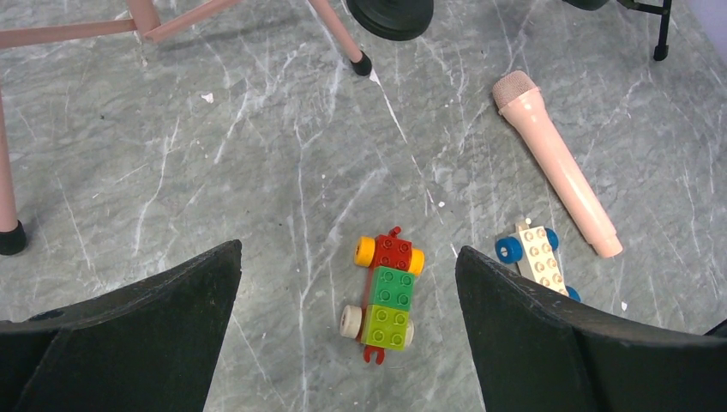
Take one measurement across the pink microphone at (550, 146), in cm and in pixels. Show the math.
True span: about 23.4 cm
Edge pixels: (503, 77), (622, 251)
Apparent span = sqrt((622 - 503)^2 + (251 - 77)^2) = 211 px
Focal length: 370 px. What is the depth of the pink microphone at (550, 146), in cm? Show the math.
Distance from the camera = focal length * true span / apparent span = 370 * 23.4 / 211 = 41.0 cm
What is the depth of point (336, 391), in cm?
32.0
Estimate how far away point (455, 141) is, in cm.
42.2
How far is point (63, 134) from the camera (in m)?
0.32
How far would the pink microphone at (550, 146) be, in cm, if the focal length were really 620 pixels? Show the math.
Distance from the camera = focal length * true span / apparent span = 620 * 23.4 / 211 = 68.8 cm
